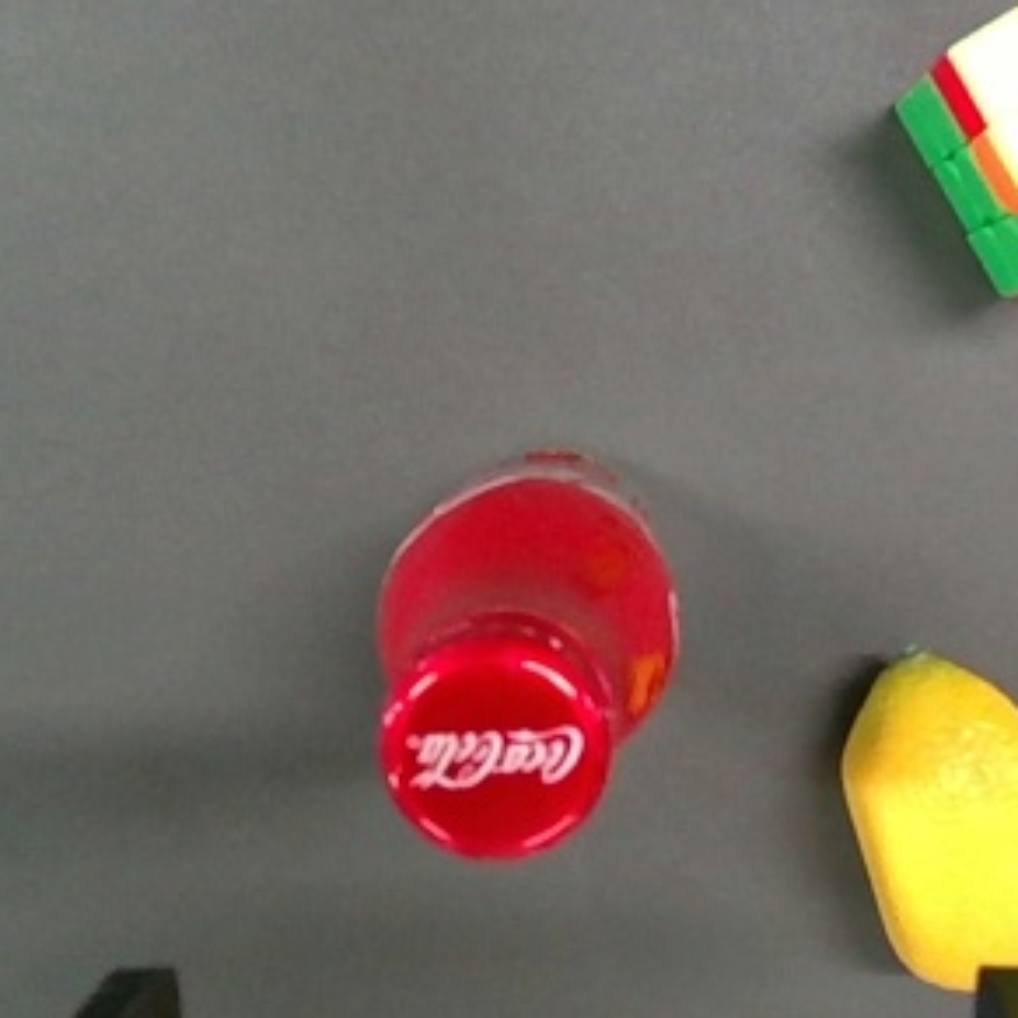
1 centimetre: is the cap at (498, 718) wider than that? yes
